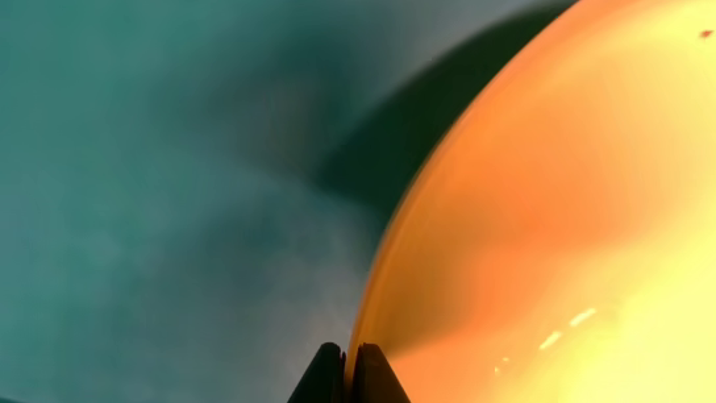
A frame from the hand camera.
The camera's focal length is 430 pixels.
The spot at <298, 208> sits 13.7 centimetres from the camera.
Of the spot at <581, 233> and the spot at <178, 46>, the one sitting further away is the spot at <178, 46>.
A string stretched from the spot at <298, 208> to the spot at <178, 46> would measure 6.0 centimetres.
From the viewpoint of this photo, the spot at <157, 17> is 12.6 centimetres away.
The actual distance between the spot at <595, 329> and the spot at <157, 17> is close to 15.0 centimetres.
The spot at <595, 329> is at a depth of 11.1 centimetres.
